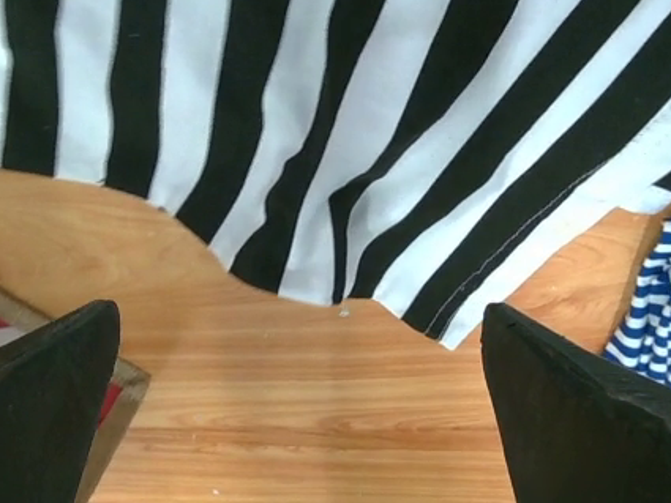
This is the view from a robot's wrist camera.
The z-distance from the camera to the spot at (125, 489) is 348 millimeters.
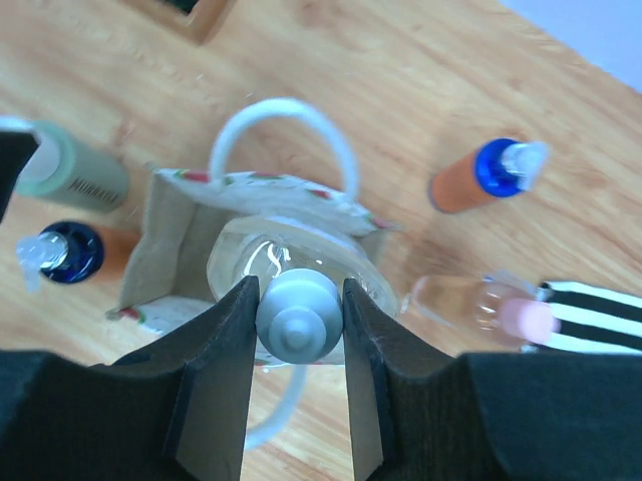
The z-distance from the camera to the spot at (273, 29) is 489 millimeters.
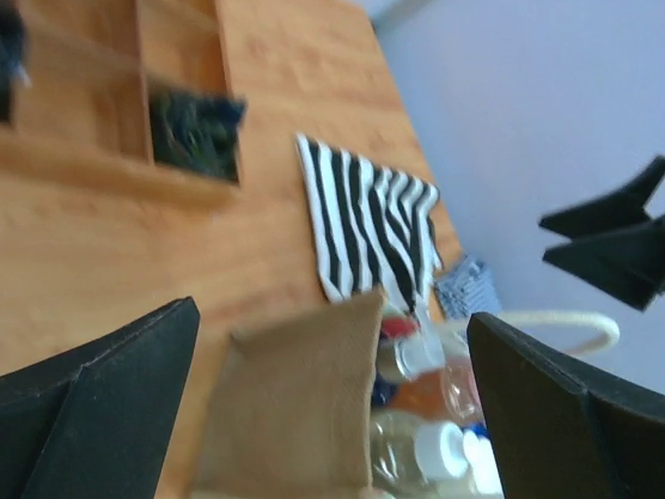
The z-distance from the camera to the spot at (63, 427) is 77 millimeters.
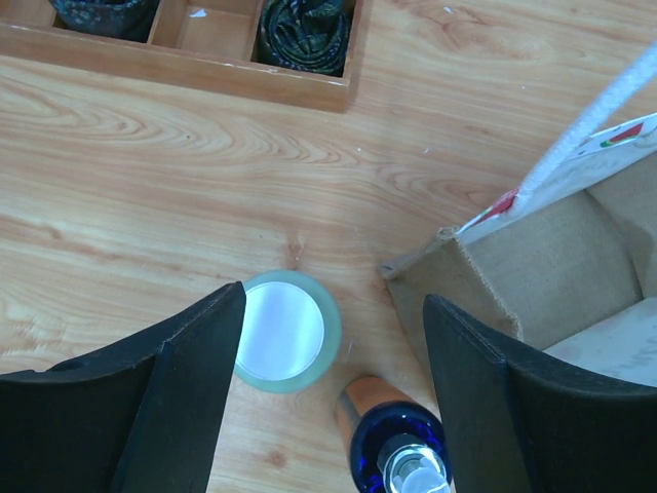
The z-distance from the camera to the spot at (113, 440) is 64 millimeters.
